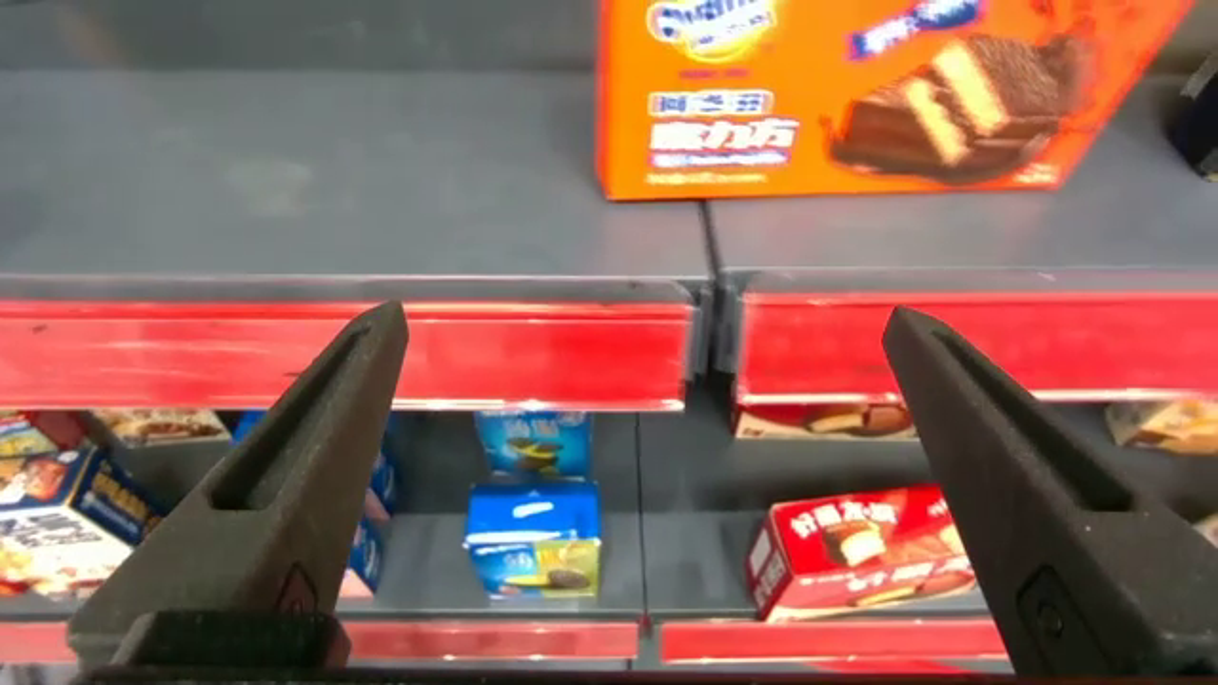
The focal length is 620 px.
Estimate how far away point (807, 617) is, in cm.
52.9
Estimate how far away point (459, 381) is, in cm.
22.1
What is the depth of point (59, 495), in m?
0.448
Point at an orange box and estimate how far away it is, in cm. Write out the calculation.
Pixel: (859, 96)
Endpoints: (598, 100), (1123, 100)
Apparent span = 1123 − 598 = 525 px
True span ≈ 17.8 cm
Depth = focal length × true span / apparent span = 620 × 17.8 / 525 = 21.0 cm
